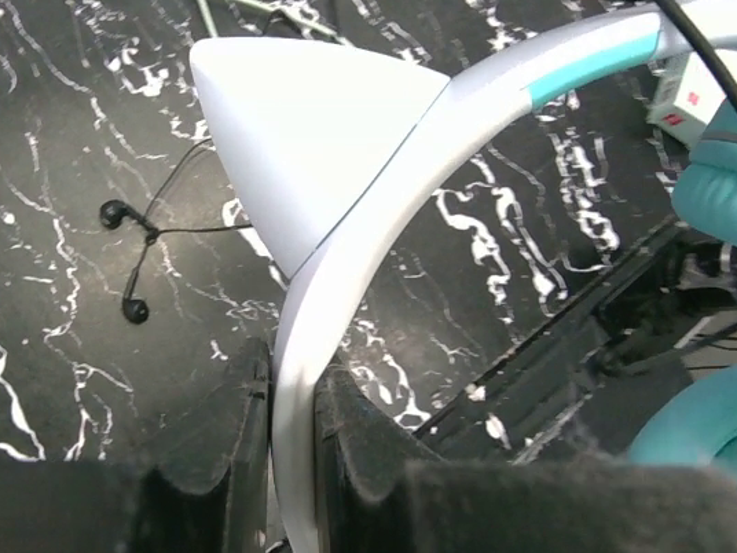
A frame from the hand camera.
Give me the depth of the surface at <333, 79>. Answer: 4.2in
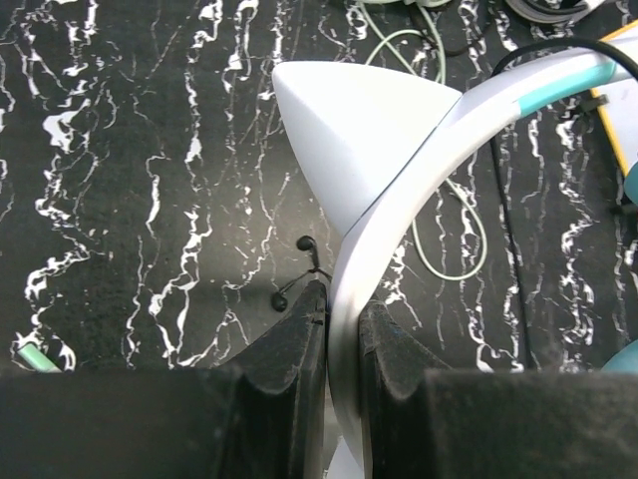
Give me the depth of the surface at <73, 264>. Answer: 16.7in
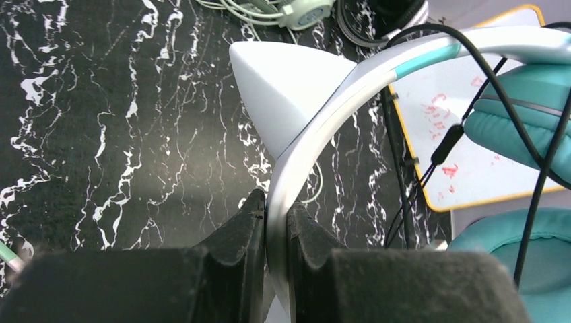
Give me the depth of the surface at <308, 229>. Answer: 3.8in
